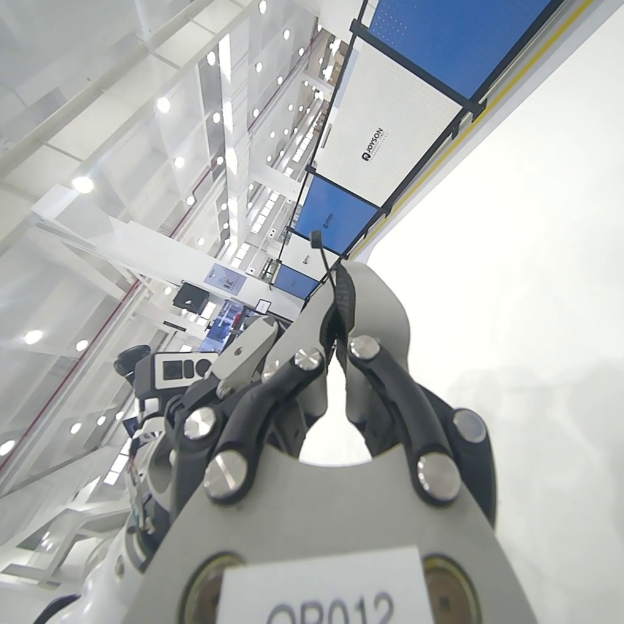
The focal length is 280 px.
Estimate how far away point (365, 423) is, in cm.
8.8
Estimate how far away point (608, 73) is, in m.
0.243
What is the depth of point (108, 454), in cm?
529.3
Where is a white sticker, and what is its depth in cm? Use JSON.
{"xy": [379, 586], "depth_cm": 4.5}
